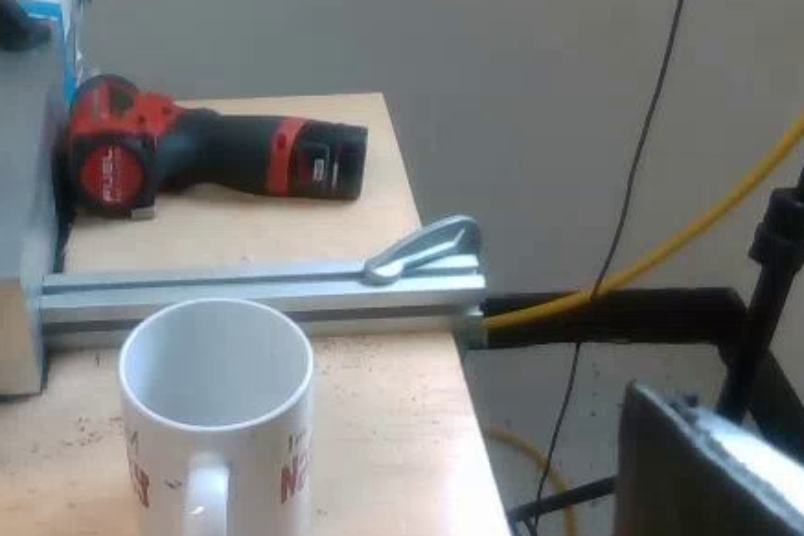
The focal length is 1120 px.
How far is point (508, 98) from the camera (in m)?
1.455
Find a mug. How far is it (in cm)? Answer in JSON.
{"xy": [216, 435], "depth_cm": 43.1}
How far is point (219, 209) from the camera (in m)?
0.715
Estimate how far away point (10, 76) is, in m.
0.699
